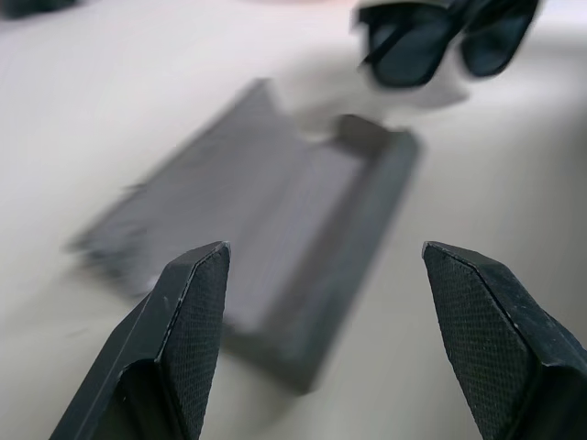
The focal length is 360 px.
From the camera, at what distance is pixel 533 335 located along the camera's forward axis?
0.061 metres

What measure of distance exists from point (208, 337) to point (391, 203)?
5.20 inches

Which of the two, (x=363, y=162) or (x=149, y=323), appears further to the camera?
(x=363, y=162)

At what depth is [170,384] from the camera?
0.060 metres

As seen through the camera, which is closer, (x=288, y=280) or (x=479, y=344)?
(x=479, y=344)

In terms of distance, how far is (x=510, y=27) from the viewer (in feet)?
0.798

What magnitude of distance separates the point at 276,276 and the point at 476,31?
0.725ft

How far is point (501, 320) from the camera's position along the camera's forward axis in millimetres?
65

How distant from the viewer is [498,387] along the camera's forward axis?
0.066 metres

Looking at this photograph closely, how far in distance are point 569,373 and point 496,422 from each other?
19 millimetres

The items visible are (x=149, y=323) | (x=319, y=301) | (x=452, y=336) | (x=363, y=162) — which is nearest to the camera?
(x=149, y=323)

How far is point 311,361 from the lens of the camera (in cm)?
12.5

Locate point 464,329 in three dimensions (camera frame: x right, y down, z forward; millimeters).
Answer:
(38, 24, 80)

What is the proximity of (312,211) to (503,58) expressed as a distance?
18.4 cm

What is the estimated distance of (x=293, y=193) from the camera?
0.222 meters

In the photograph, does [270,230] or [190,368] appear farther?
[270,230]

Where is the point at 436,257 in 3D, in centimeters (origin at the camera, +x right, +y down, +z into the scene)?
(3.8, 0.9, 9.8)

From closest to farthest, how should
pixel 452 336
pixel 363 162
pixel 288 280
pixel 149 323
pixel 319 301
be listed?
pixel 149 323
pixel 452 336
pixel 319 301
pixel 288 280
pixel 363 162

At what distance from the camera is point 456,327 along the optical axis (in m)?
0.084

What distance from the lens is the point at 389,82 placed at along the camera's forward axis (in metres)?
0.240

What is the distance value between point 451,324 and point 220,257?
61 mm

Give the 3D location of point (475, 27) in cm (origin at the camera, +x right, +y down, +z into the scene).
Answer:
(12.4, -13.5, 24.5)
